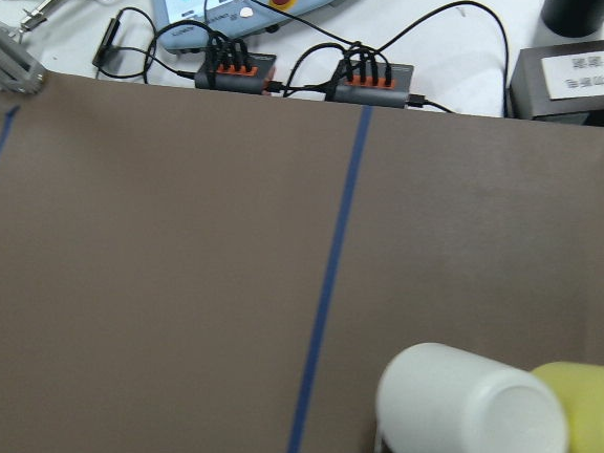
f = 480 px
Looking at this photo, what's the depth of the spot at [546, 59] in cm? 48.6 cm from the camera.
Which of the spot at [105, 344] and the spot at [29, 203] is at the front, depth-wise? It's the spot at [105, 344].
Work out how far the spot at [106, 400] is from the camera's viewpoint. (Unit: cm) 42.9 cm or so.
